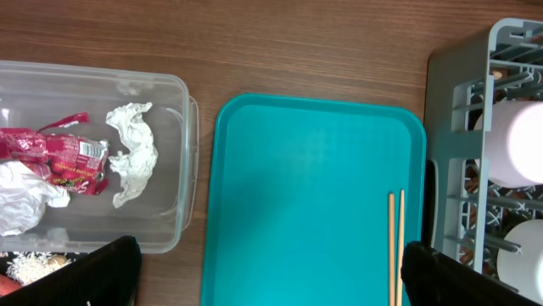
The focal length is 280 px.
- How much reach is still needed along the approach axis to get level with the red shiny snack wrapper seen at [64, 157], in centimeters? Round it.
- 24cm.
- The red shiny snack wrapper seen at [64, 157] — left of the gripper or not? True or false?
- True.
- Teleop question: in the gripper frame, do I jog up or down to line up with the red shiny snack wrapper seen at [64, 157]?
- Down.
